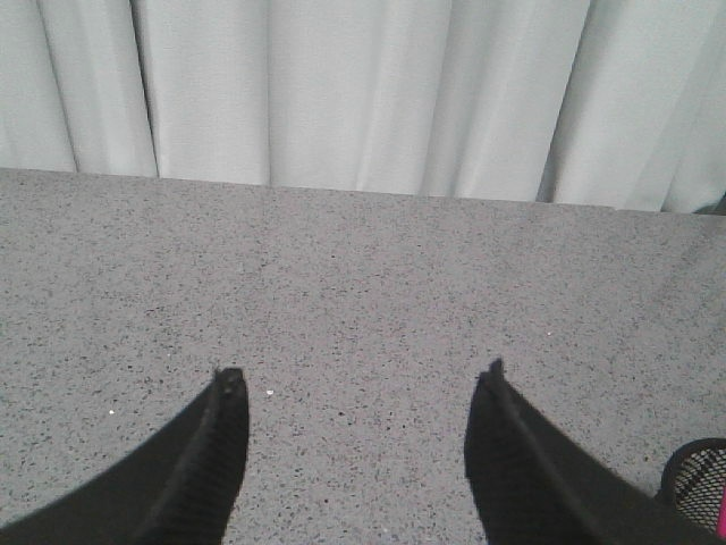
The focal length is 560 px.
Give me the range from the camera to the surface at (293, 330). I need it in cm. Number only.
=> 41.2
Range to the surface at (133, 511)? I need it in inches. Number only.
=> 2.6
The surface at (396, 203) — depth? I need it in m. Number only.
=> 0.572
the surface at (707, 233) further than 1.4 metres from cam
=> no
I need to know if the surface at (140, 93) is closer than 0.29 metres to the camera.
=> no
